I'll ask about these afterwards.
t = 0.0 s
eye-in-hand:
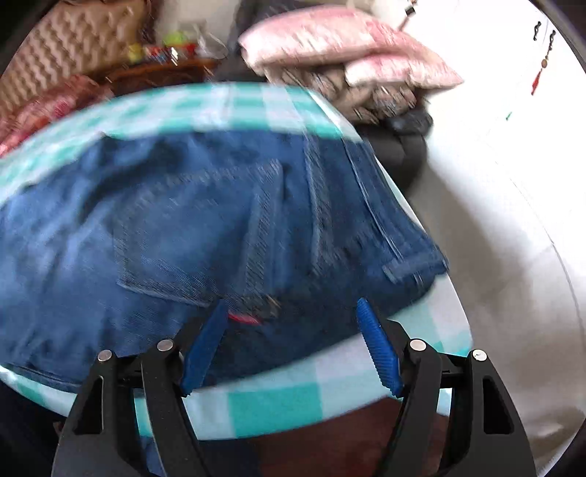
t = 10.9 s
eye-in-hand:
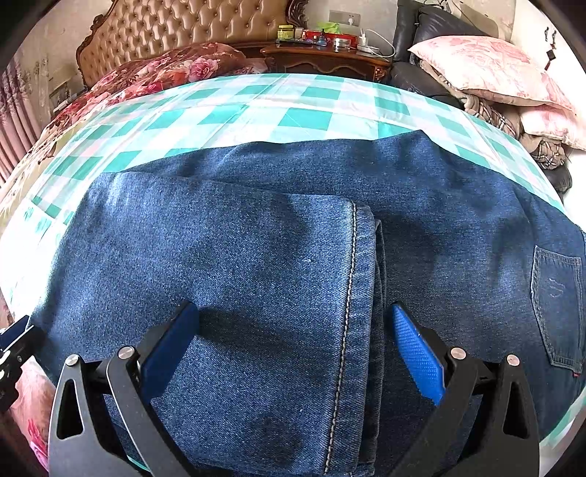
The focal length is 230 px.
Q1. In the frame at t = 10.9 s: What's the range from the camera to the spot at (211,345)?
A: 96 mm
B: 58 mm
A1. A

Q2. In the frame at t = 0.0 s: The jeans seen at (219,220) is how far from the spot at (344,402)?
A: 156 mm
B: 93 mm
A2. A

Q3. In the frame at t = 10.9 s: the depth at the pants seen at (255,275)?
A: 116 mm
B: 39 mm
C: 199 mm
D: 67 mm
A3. A

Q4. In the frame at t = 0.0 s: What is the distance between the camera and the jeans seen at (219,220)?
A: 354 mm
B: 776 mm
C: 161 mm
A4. C

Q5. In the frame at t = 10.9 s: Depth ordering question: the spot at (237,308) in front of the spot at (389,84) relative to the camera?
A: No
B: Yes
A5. B

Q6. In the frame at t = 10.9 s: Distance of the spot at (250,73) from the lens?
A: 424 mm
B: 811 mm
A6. B

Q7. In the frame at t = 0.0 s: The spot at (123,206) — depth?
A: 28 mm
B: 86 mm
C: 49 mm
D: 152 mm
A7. D

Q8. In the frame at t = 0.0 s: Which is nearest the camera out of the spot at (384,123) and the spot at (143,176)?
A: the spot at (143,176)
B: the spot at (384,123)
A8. A

